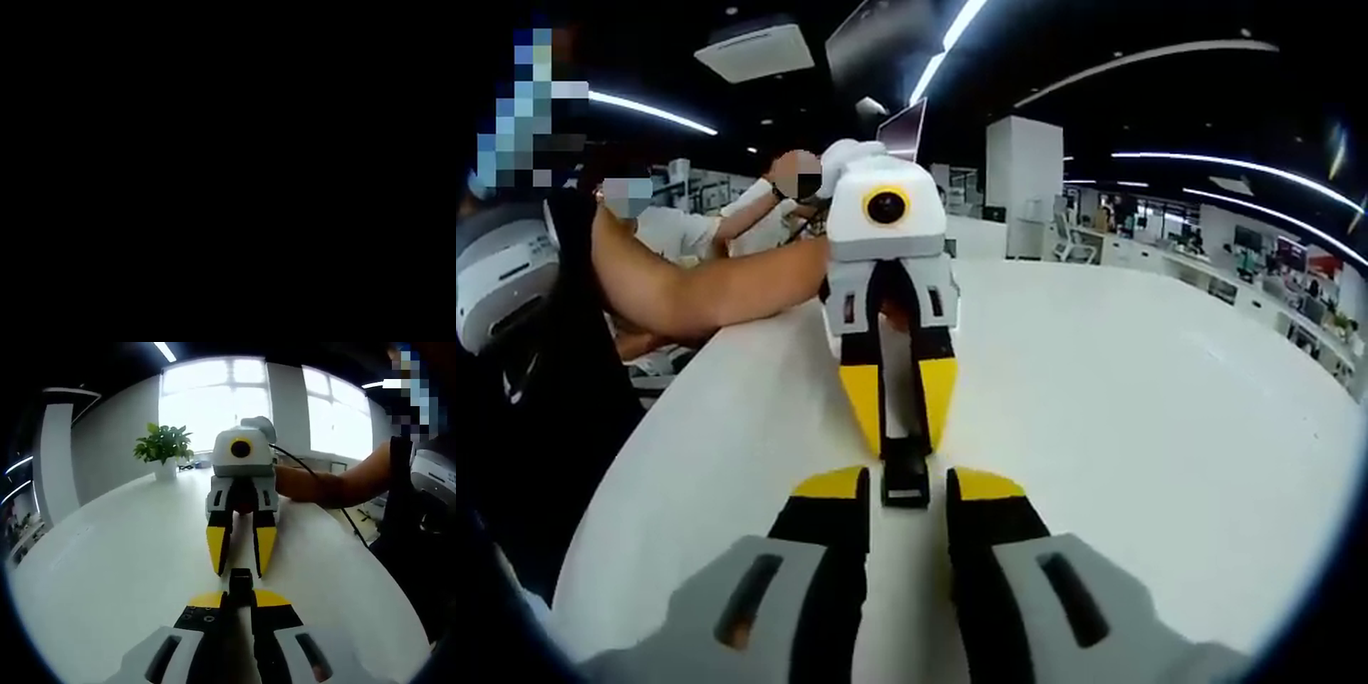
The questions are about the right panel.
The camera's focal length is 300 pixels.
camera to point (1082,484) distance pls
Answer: 12 cm
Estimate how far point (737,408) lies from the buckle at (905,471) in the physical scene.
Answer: 13 cm
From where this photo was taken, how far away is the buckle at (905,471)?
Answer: 13 cm
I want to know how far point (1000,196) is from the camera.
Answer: 436 cm
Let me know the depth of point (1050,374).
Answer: 22 cm
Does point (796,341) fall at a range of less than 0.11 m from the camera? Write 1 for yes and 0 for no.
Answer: 0
